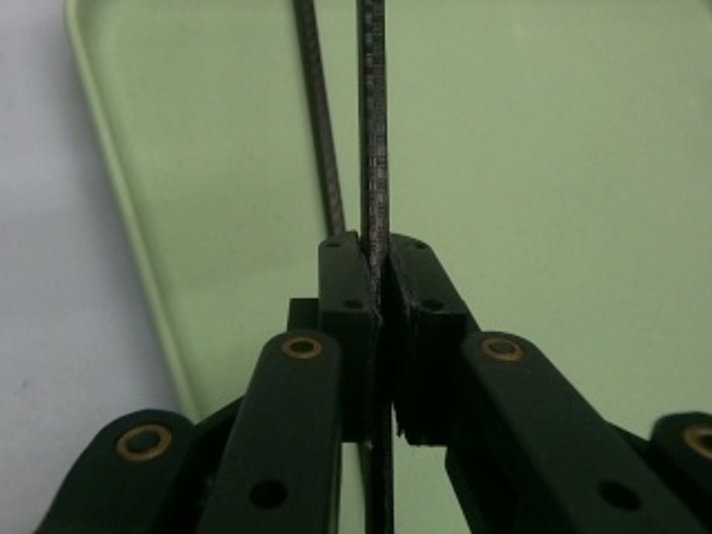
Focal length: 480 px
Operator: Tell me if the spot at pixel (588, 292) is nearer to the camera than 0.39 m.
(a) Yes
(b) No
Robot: (a) Yes
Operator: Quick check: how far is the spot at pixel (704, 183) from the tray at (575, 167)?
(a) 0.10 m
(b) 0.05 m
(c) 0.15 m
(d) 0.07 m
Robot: (a) 0.10 m
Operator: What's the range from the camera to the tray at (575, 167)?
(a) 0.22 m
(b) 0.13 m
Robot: (a) 0.22 m
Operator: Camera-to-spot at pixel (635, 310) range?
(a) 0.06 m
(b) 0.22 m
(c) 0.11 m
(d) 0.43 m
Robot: (b) 0.22 m
